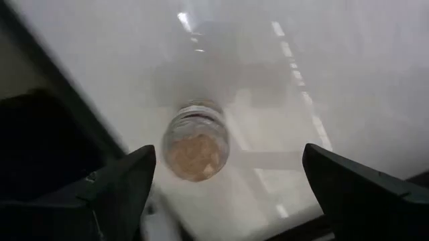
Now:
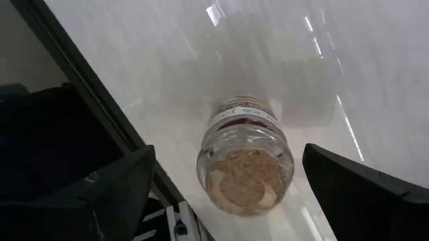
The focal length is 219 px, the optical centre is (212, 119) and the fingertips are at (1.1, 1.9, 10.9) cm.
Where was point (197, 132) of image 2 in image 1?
[163, 120]
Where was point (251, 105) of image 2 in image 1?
[204, 104]
